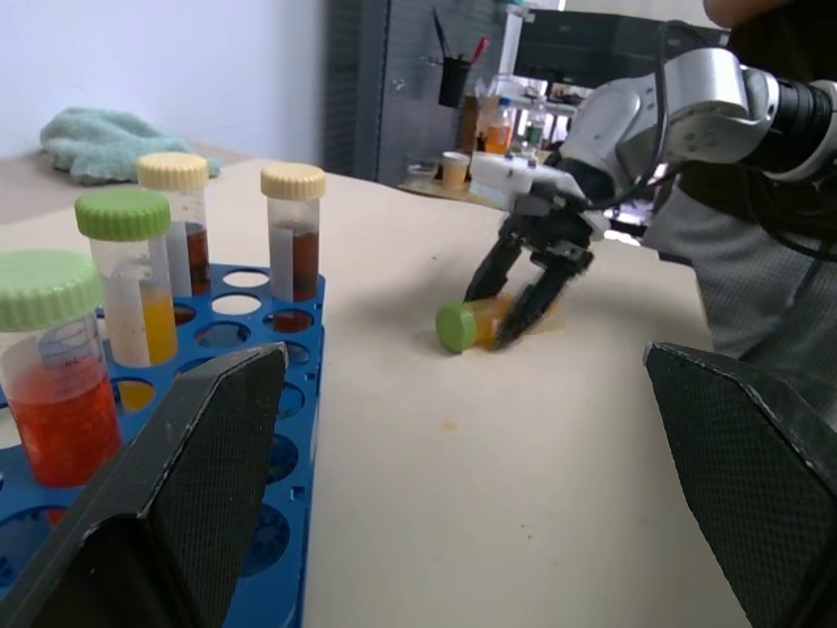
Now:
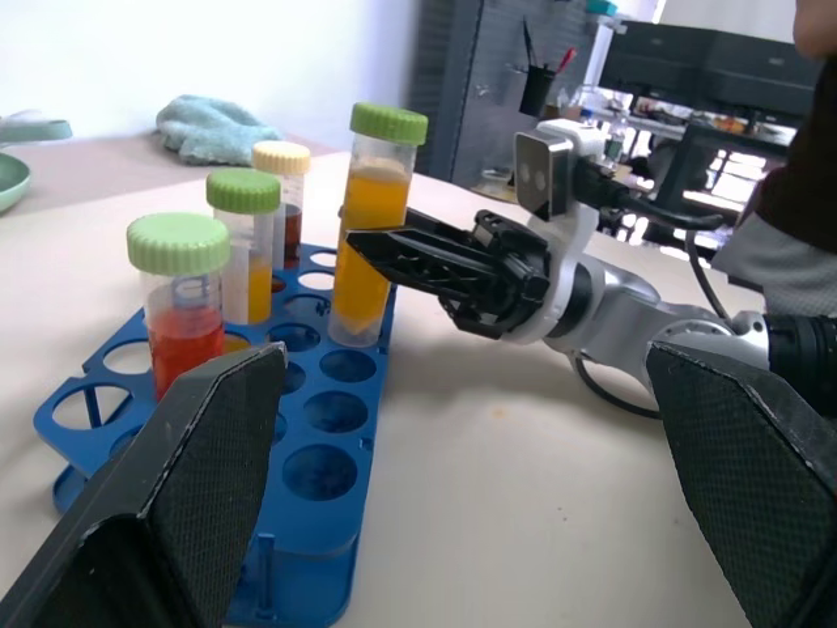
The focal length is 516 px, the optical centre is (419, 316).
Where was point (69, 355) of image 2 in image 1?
out of view
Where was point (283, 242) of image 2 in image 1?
[187, 266]
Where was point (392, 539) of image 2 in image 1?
[343, 596]
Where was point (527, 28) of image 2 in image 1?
[438, 19]
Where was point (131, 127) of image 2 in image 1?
[12, 148]
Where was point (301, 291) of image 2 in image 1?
[216, 318]
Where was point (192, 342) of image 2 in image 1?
[68, 405]
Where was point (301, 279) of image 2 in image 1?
[214, 305]
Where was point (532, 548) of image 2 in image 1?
[499, 579]
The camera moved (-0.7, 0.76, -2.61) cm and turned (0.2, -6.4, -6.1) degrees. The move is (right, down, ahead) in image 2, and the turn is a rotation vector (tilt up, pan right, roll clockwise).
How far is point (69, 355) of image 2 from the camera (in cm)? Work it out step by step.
In image 1: out of view, so can't triangulate
Depth by eye ≈ 28.4 cm
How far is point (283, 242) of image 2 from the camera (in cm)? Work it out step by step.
In image 1: (187, 266)
Lens distortion: small
Corrected for the turn = (187, 266) rotated by (-0.2, 6.4, 6.1) degrees = (259, 249)
Shift in x = 259 − 283 = -24 px
Pixels from centre = 259 − 419 = -160 px
Depth = (focal length × move right − pixels from centre × move ahead) ÷ shift = (516 × (-0.7) − (-160) × (-2.61)) ÷ (-24) = (-361.2 − 417.6) ÷ (-24) = -778.8 ÷ (-24) = 32.4 cm
